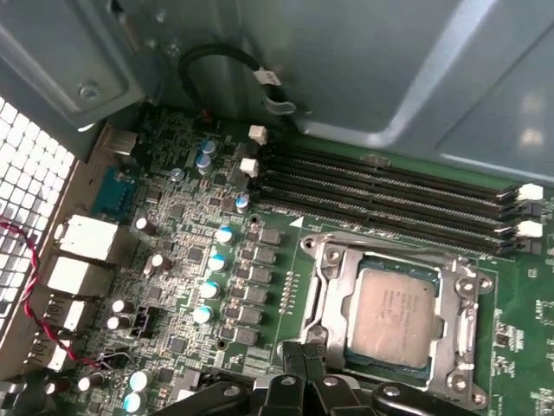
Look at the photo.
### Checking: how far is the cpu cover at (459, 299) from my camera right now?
Approximately 17.1 centimetres.

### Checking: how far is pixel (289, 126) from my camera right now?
Approximately 20.2 centimetres.

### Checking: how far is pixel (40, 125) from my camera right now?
Approximately 13.3 centimetres.

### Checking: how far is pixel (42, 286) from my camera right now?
Approximately 15.3 centimetres.

